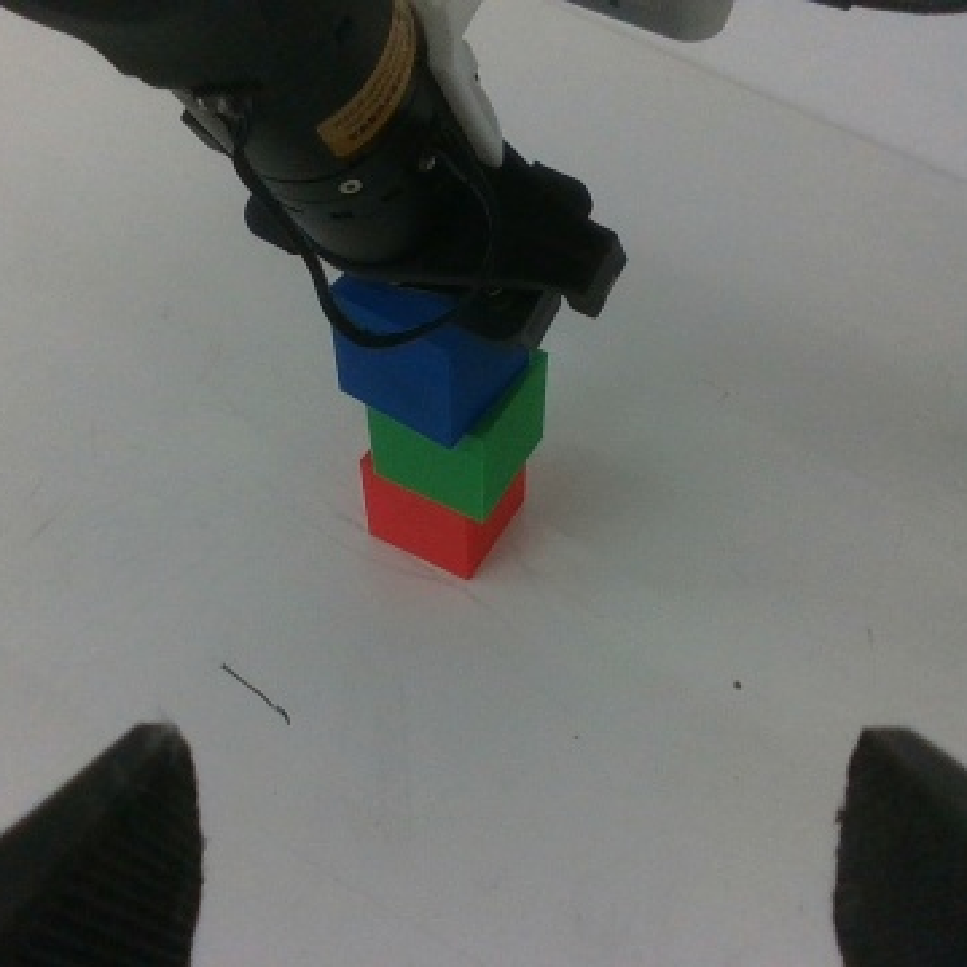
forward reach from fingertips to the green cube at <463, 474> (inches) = 12.8
